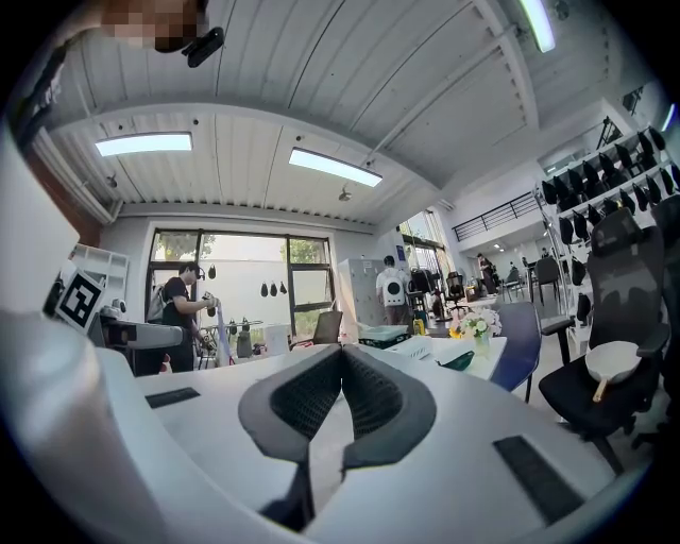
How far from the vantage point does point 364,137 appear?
1.655m

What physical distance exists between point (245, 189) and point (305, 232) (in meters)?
1.477

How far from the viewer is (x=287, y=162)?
188.2 cm

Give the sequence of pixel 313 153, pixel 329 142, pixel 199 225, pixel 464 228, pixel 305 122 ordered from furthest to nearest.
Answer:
1. pixel 464 228
2. pixel 199 225
3. pixel 329 142
4. pixel 313 153
5. pixel 305 122

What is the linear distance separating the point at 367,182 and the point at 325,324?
1932mm

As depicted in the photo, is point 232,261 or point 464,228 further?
point 464,228

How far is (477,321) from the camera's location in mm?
500

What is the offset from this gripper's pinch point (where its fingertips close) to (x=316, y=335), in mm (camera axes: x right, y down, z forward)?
(-325, 851, 1851)

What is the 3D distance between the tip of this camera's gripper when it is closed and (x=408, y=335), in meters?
0.805

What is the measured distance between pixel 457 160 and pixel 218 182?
3767 mm

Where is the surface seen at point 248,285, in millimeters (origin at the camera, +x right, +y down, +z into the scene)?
(-1730, 371, 2707)

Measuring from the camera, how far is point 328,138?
1456mm

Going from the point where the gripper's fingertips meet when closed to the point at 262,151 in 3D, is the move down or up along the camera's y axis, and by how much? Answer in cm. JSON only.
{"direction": "up", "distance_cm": 147.6}

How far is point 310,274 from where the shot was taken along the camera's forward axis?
339.3 cm

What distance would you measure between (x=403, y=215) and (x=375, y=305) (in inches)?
79.38

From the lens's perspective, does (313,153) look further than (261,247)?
No

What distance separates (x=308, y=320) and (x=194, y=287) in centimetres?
220.4

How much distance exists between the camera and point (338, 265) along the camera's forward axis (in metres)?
3.309

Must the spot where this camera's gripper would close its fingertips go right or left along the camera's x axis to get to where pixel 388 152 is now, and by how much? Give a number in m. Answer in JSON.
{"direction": "right", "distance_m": 0.624}

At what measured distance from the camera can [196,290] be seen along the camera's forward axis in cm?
221.7

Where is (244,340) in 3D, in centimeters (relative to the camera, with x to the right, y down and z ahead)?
(-154.2, 120.0, 219.2)

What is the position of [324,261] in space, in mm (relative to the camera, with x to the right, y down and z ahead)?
(-397, -77, 3661)

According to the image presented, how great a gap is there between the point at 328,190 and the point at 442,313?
13.457 feet

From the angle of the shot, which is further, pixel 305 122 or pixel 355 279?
pixel 355 279

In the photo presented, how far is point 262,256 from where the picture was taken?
298.6 centimetres

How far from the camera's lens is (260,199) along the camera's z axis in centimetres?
251.8

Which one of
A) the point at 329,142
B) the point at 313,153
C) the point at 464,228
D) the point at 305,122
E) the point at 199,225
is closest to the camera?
the point at 305,122
